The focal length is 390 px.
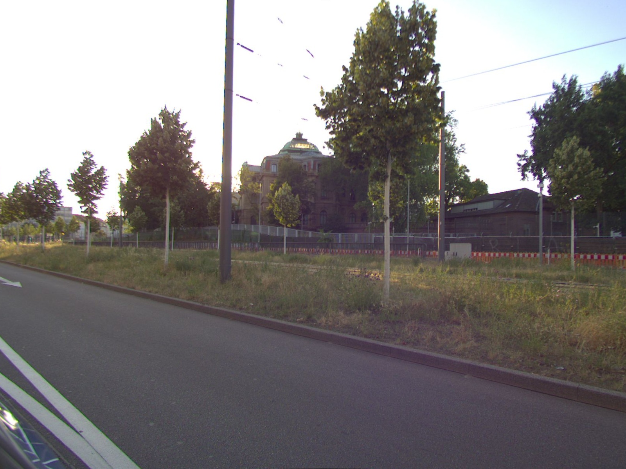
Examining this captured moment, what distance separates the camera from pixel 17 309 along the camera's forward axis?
28.7 ft

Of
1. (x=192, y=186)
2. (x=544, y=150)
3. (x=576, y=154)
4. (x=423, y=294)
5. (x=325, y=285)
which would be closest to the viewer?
(x=423, y=294)

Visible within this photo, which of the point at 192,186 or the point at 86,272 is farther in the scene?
the point at 86,272

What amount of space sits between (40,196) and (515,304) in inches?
1246

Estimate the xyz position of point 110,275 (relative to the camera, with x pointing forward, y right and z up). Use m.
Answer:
(15.17, -7.66, -1.52)

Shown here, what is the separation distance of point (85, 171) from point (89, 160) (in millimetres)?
747

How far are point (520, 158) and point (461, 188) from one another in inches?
1347

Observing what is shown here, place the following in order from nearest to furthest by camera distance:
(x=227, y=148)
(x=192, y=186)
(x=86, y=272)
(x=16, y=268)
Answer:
(x=227, y=148)
(x=192, y=186)
(x=86, y=272)
(x=16, y=268)

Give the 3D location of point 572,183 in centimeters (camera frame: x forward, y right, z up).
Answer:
(1673, 1145, 220)

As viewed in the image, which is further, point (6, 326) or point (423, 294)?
point (423, 294)

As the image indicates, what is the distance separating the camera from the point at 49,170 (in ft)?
95.7

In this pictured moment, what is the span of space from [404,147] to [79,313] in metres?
7.21

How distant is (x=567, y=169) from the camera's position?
17.9m

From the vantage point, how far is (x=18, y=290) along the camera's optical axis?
11.9m

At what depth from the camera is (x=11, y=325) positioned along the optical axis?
7.11 m

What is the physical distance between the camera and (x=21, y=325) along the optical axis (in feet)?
23.3

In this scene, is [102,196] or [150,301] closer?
[150,301]

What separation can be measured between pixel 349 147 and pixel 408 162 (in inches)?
50.1

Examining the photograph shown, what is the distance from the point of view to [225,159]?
1178 centimetres

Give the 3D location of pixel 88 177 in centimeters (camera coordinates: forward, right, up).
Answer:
(2136, -1196, 295)

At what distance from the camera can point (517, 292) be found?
8.39 m

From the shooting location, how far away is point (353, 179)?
71628 mm

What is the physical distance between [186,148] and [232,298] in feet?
24.6
